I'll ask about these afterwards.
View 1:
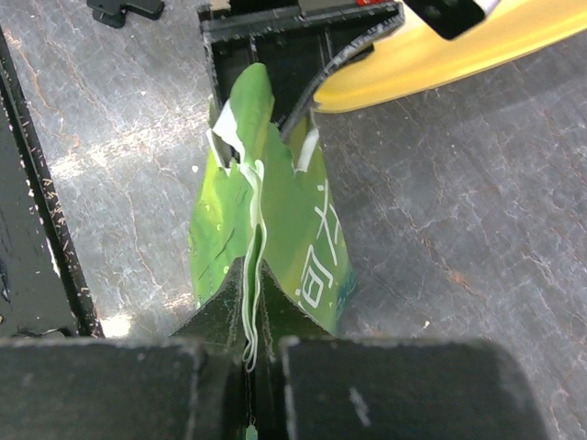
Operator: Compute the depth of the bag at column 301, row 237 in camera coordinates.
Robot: 20.5cm
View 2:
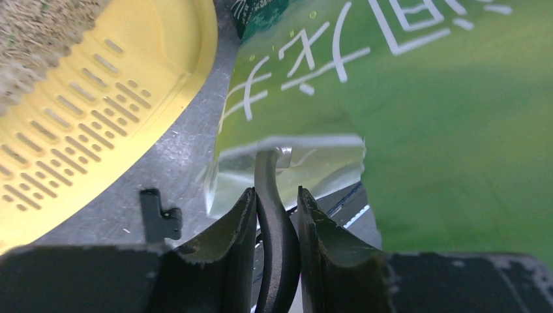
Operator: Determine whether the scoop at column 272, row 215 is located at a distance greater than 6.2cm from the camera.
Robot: Yes
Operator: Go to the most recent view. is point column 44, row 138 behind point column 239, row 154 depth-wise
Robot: Yes
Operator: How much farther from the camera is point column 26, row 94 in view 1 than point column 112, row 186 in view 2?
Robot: 9.3cm
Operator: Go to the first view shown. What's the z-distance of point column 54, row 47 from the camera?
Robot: 40.2cm
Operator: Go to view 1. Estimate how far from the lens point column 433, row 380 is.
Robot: 3.3cm
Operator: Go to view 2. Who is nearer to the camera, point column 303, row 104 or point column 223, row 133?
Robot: Point column 303, row 104
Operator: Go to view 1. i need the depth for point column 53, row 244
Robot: 40.1cm
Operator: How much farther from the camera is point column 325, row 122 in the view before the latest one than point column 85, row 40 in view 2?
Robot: 24.2cm
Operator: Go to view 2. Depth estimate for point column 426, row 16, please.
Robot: 11.4cm
